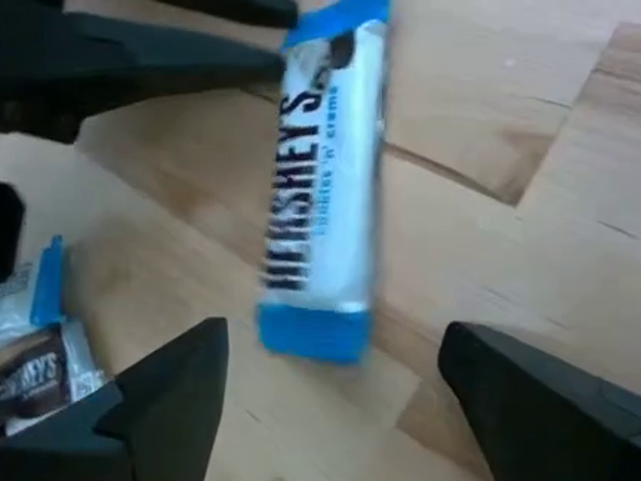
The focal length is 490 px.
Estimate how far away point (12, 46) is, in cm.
10.9
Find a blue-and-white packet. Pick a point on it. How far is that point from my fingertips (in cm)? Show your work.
Where the fingertips would meet: pixel (355, 345), depth ≈ 10.9 cm
Blue-and-white packet: pixel (321, 221), depth ≈ 11.7 cm
Forward = object depth − fingertip depth = 11.7 − 10.9 = 0.8 cm
Right of the fingertips ≈ -0.7 cm
Down from the fingertips ≈ -2.8 cm
Distance = √(forward² + right² + down²) = √(0.8² + (-0.7)² + (-2.8)²) = 3.0 cm
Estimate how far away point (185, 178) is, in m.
0.153
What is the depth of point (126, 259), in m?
0.163
